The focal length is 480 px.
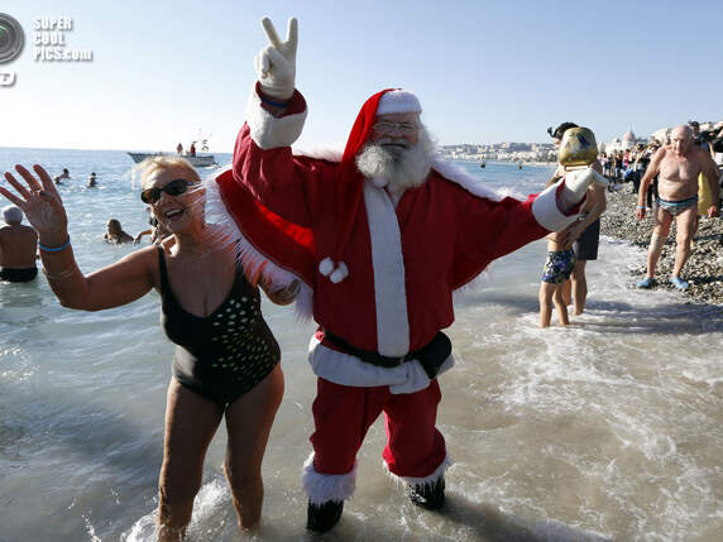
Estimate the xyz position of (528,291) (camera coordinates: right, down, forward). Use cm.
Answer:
(234, 28, 678)

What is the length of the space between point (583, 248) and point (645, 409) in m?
2.06

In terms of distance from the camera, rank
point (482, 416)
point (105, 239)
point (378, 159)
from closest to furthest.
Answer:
point (378, 159) < point (482, 416) < point (105, 239)

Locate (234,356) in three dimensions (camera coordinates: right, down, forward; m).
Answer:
(-0.56, 0.38, 2.09)

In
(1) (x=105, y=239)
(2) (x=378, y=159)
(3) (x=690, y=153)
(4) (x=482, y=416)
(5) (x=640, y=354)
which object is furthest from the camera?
(1) (x=105, y=239)

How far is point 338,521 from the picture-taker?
8.24 feet

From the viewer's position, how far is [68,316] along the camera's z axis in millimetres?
6211

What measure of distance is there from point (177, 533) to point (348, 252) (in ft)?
4.95

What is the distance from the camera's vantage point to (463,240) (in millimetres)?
2157

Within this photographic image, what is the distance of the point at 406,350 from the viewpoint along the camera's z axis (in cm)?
206

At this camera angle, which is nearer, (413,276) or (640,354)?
(413,276)

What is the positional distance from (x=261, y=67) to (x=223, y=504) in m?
2.30

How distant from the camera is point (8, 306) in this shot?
21.6ft

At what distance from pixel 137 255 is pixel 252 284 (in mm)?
507

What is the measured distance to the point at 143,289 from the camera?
2060 millimetres

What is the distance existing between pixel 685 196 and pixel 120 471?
6.55 metres

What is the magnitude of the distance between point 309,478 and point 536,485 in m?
1.37

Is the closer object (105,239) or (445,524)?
(445,524)

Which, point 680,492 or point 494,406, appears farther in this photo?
point 494,406

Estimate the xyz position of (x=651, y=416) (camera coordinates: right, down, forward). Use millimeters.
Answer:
(2036, 1021, 3420)

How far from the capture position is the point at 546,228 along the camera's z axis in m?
2.01

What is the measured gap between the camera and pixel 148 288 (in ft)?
6.85

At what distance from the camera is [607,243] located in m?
10.4
